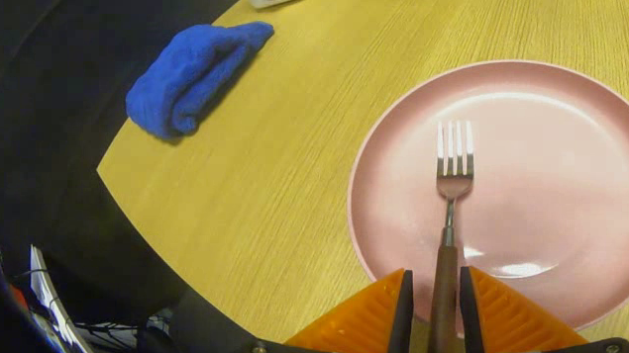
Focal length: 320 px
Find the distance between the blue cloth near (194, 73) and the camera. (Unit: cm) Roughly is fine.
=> 35 cm
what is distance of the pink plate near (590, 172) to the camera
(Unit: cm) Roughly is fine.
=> 15 cm
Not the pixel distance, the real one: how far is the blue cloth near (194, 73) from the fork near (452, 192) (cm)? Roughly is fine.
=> 31 cm
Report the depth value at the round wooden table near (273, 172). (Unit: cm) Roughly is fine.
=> 29 cm
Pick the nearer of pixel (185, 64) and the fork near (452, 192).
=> The fork near (452, 192)
